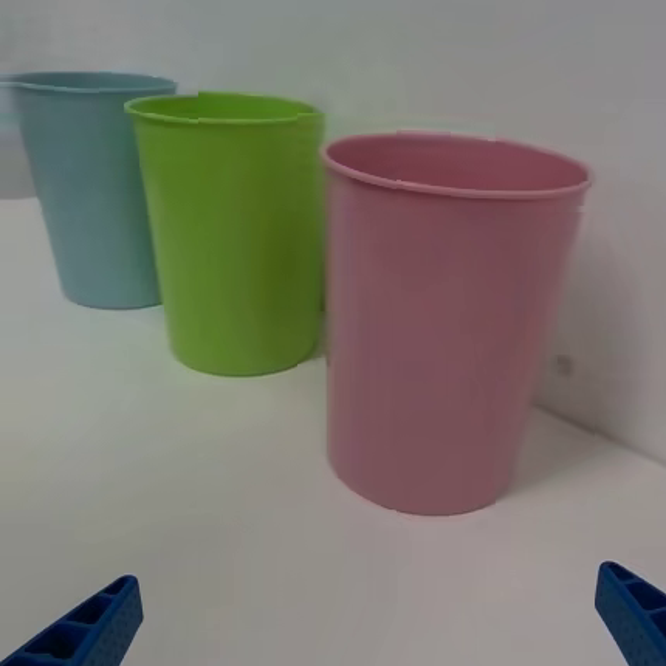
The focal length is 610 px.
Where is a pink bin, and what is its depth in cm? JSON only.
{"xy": [442, 288], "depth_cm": 32.6}
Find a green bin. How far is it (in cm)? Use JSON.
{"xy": [236, 209], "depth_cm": 47.5}
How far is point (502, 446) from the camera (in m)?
0.403
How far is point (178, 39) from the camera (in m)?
0.663
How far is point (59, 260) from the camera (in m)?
0.658
